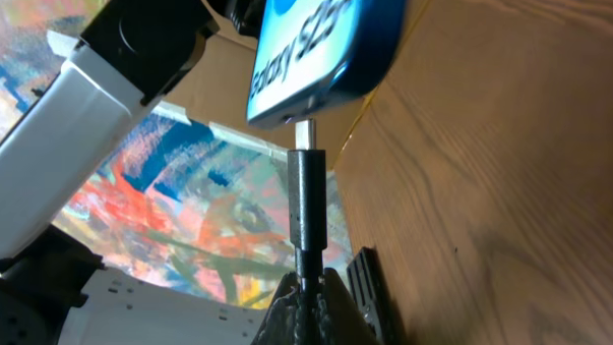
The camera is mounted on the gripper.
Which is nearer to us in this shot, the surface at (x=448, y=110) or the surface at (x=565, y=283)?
The surface at (x=565, y=283).

